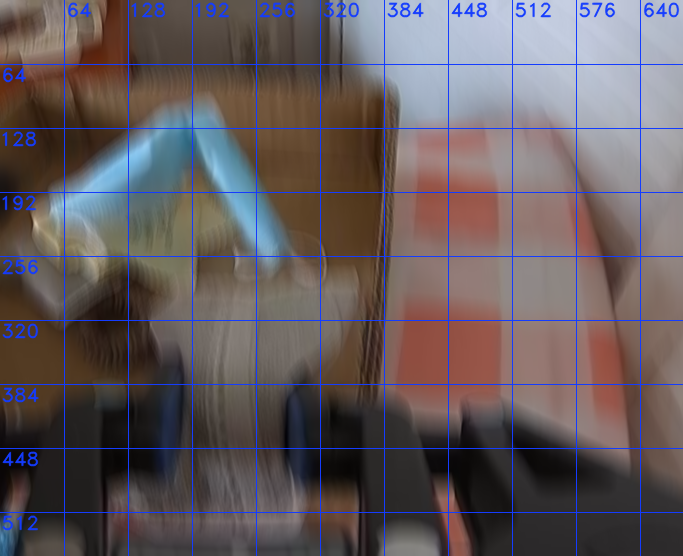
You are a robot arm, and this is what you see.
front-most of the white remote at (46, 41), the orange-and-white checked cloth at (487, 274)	the orange-and-white checked cloth
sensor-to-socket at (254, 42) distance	98.7 cm
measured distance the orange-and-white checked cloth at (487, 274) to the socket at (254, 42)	79.1 cm
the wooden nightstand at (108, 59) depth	62.5 cm
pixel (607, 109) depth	37.9 cm
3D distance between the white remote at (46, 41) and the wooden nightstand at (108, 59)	8.2 cm
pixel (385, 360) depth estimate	31.2 cm
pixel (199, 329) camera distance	13.4 cm
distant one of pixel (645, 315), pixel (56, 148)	pixel (56, 148)
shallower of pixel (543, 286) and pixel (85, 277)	pixel (85, 277)
